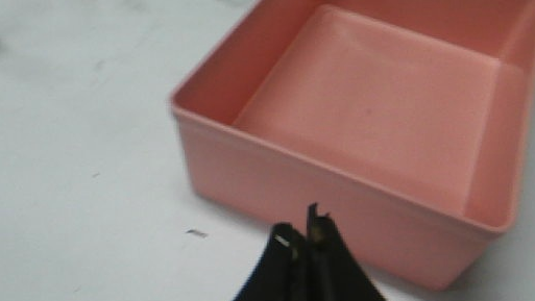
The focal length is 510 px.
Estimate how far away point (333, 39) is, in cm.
57.5
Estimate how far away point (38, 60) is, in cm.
51.3
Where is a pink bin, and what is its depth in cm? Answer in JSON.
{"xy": [368, 92], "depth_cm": 52.1}
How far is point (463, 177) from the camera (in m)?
0.457
